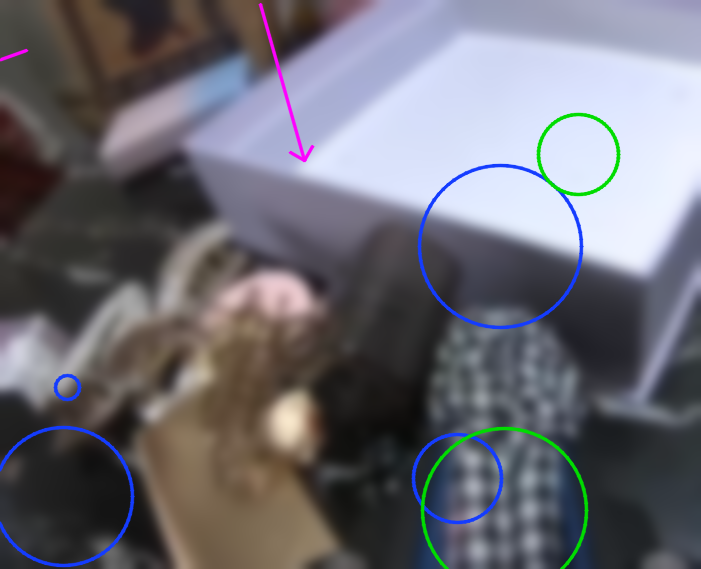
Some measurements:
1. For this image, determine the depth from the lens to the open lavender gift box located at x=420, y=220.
7.1 in
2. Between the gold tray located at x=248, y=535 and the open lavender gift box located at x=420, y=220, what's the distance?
4.2 in
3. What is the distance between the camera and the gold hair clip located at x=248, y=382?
6.7 in
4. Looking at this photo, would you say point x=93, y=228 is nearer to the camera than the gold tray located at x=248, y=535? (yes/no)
No
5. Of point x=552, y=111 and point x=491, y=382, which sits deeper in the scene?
Point x=552, y=111
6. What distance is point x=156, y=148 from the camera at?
15.4 in
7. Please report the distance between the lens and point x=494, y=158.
10.8 in
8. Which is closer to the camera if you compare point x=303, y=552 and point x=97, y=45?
Point x=303, y=552
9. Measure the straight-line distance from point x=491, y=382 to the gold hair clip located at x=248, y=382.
3.0 in
